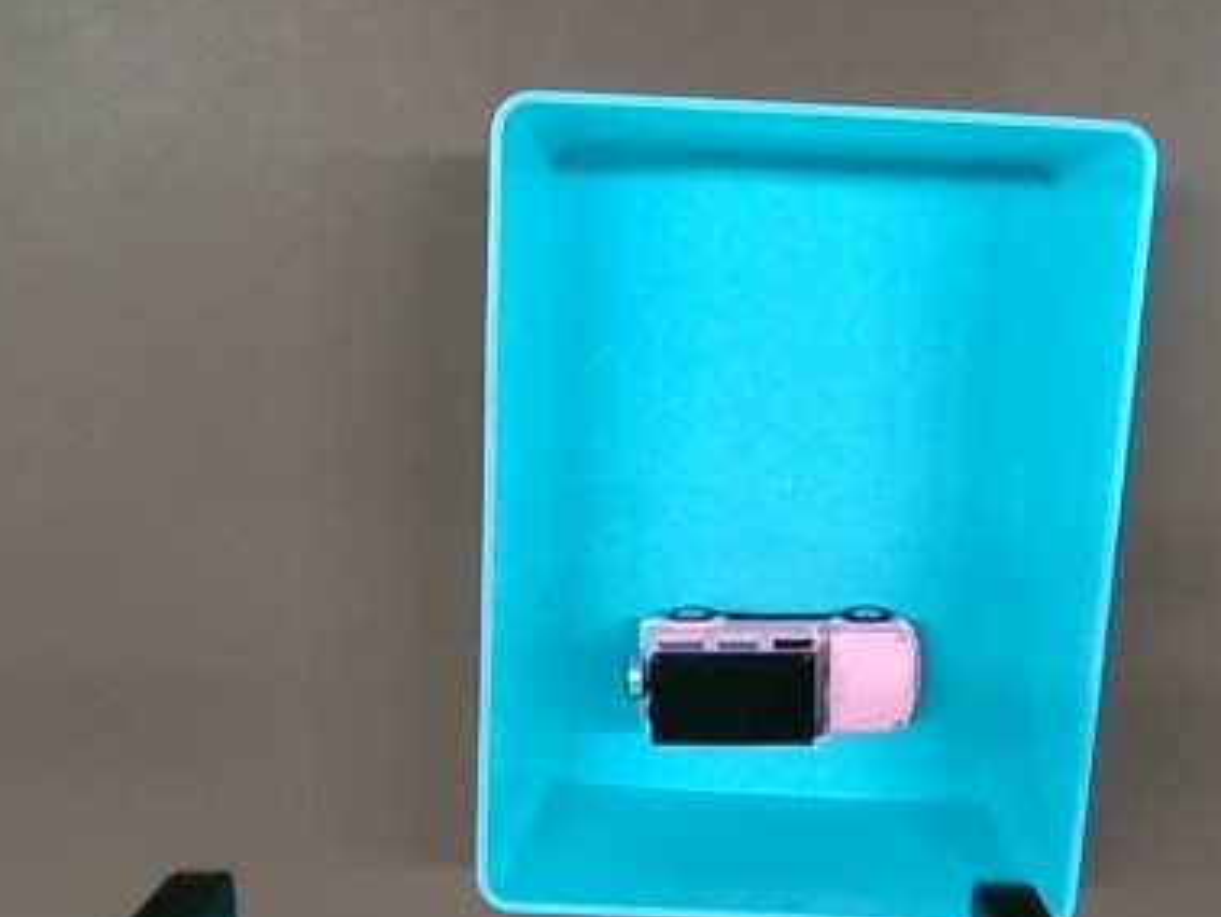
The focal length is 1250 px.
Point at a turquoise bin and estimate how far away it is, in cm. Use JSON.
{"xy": [812, 350], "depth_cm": 56.5}
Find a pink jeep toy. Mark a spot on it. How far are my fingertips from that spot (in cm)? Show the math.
Where the fingertips would meet: pixel (613, 908), depth ≈ 16.4 cm
Pink jeep toy: pixel (721, 676), depth ≈ 53.5 cm
Forward = object depth - fingertip depth = 53.5 - 16.4 = 37.1 cm
Right of the fingertips ≈ 2.2 cm
Down from the fingertips ≈ 3.5 cm
Distance = sqrt(forward^2 + right^2 + down^2) = sqrt(37.1^2 + 2.2^2 + 3.5^2) = 37.3 cm
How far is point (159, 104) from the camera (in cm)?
55.3
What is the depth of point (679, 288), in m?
0.562
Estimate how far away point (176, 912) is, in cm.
13.6
